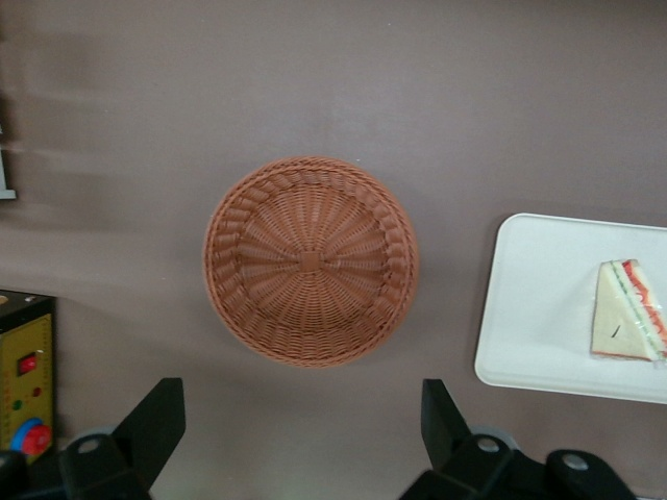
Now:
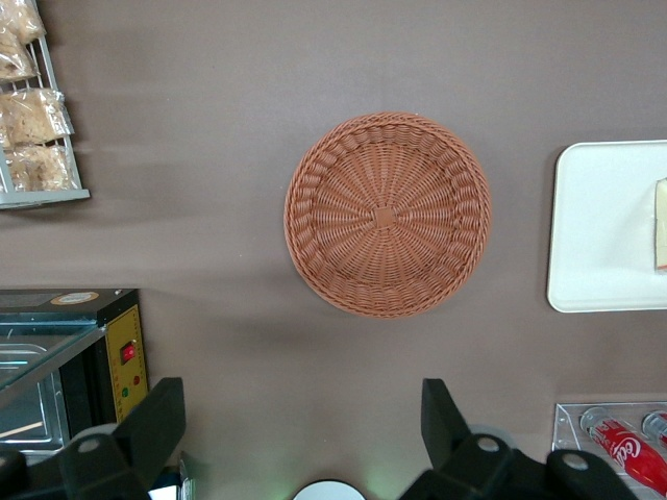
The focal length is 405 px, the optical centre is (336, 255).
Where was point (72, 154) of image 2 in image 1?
[1, 152]
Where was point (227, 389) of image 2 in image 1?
hidden
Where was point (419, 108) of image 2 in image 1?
[361, 155]
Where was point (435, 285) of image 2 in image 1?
[354, 339]
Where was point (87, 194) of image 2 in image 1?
[13, 195]
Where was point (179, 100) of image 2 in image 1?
[118, 113]
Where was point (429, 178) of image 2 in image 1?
[362, 228]
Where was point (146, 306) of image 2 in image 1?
[62, 316]
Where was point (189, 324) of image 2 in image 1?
[104, 340]
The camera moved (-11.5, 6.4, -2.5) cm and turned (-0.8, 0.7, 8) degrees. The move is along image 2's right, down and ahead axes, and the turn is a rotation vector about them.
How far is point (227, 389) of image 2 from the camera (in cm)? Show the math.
In image 1: hidden, so can't triangulate
Estimated depth ≈ 69.1 cm
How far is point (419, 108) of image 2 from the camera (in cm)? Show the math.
In image 1: (361, 155)
Lens distortion: small
Corrected for the turn = (361, 155) rotated by (0.8, -0.7, -8) degrees = (342, 147)
Disparity in x = 342 - 419 = -77 px
Pixels from centre = 342 - 336 = 6 px
Depth = (focal length * move right - pixels from centre * move ahead) / disparity = (405 * (-11.5) - 6 * (-2.5)) / (-77) = (-4657.5 - (-15)) / (-77) = -4642.5 / (-77) = 60.3 cm
